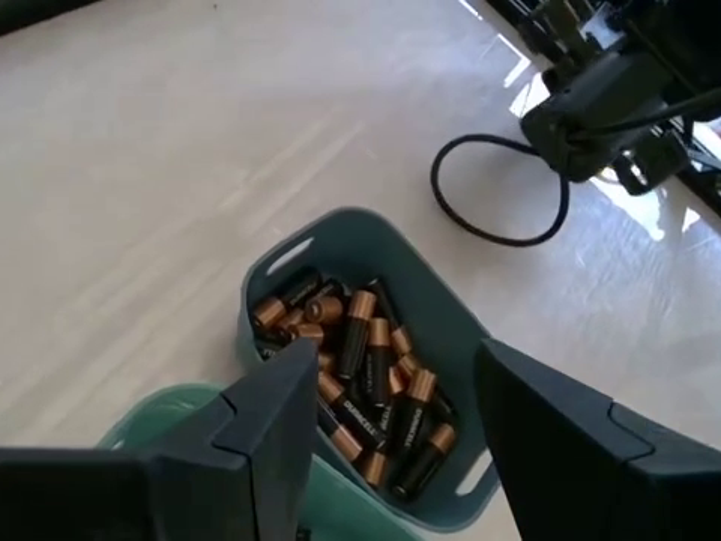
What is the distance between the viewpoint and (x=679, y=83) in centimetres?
28.3

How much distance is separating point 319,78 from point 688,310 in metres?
0.398

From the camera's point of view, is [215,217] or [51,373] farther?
[215,217]

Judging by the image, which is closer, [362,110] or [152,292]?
[152,292]

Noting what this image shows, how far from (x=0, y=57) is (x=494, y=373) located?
336 mm

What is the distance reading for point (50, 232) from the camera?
0.247 metres

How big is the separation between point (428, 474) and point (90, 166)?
0.256 m

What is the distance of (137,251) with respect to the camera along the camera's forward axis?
10.34 inches

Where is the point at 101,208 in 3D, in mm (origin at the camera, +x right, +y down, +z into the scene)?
(-145, -35, 265)

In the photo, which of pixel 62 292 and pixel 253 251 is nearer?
pixel 62 292

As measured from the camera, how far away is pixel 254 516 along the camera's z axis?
0.062m

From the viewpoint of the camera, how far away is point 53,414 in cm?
21.3

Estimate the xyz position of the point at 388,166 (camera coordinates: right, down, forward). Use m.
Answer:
(0.021, -0.080, 0.377)

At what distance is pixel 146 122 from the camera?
0.301m

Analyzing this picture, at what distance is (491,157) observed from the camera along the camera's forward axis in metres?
0.440

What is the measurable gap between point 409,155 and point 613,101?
5.91 inches

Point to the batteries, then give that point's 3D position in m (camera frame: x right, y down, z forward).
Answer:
(356, 374), at (-0.002, 0.056, 0.260)

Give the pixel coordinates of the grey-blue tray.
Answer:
(455, 325)

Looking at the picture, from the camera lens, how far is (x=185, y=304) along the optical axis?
10.30 inches
